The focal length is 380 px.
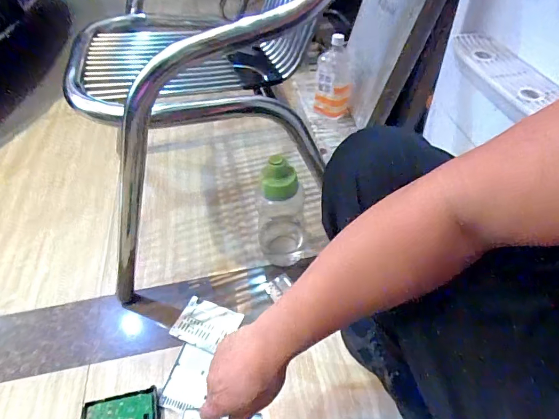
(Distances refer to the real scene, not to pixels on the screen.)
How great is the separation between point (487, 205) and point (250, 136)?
1.032m

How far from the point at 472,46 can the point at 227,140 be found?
2.749 ft

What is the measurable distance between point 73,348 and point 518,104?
0.872m

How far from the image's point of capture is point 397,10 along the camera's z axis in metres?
0.952

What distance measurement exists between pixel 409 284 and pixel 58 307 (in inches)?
31.80

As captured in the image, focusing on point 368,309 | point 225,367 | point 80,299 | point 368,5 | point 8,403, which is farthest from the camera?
point 368,5

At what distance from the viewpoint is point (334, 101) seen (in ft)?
3.538

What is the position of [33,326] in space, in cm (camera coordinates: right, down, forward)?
(-52.9, 25.2, 81.8)

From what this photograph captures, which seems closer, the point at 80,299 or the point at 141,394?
the point at 141,394

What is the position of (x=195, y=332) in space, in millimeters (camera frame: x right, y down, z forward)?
(-171, 251, 772)

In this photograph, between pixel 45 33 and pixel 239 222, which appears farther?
pixel 45 33

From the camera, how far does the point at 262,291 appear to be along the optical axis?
0.830m

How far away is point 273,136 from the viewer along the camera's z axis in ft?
4.099

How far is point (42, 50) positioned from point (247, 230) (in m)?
1.102

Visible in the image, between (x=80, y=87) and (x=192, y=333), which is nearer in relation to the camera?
(x=80, y=87)

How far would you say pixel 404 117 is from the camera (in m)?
1.058

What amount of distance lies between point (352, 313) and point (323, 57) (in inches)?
31.95

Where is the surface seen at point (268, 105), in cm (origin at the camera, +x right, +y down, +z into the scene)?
(-2.0, -18.3, 67.0)

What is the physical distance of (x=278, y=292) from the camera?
2.720 feet

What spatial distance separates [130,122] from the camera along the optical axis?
596mm

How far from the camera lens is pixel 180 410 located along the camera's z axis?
26.71 inches

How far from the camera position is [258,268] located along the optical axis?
0.875 metres

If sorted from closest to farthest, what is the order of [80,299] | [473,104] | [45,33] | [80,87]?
[473,104]
[80,87]
[80,299]
[45,33]
